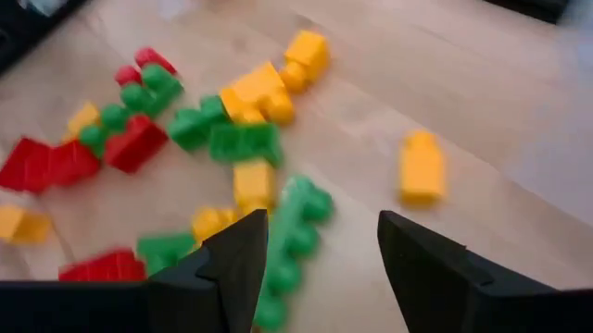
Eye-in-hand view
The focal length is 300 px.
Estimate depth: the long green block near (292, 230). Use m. 0.240m.
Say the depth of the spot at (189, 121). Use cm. 30.3cm.
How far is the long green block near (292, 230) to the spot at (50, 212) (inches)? 12.0in.
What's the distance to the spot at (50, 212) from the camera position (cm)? 34.6cm.
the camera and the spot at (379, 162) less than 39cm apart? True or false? True.
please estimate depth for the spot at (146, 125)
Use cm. 31.7cm.
